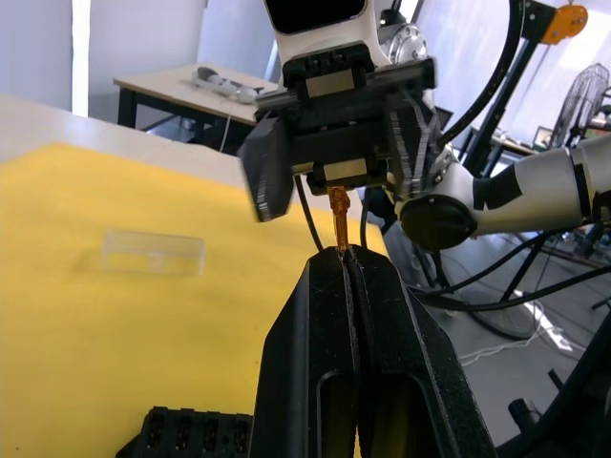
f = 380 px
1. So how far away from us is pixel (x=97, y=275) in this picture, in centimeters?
Approx. 34.3cm.
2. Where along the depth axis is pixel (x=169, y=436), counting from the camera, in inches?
Approx. 8.2in.
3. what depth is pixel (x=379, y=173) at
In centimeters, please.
Approx. 17.1cm.
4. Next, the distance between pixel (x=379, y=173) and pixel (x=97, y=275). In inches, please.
Approx. 11.5in.
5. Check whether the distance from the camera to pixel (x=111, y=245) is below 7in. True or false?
False.
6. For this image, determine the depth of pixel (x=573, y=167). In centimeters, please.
Approx. 29.8cm.
